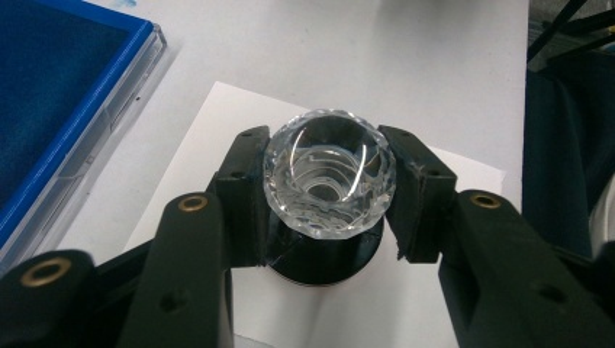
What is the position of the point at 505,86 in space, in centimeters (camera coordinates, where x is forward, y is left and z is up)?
(17.2, -10.8, 4.8)

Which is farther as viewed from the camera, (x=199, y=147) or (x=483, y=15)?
(x=483, y=15)

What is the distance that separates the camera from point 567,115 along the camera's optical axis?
251 millimetres

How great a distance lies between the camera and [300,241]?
0.355ft

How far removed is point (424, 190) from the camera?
0.251 feet

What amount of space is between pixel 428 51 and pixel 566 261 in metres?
0.140

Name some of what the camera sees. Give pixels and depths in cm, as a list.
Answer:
- crystal-topped stamp [329, 180]: 8.9 cm

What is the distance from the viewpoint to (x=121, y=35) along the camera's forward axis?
0.151m

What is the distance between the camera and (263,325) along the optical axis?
0.401ft

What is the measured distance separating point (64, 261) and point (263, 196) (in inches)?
1.77

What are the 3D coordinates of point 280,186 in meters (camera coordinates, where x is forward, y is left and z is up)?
(0.087, 0.007, -0.003)

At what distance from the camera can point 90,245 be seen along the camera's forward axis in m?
0.129

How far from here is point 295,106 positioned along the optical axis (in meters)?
0.159

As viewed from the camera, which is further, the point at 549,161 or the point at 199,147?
the point at 549,161

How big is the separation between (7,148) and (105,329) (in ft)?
0.369

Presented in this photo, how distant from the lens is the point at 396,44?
0.177 meters

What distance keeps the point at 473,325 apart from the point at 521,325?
0.061 ft

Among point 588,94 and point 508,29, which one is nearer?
point 508,29
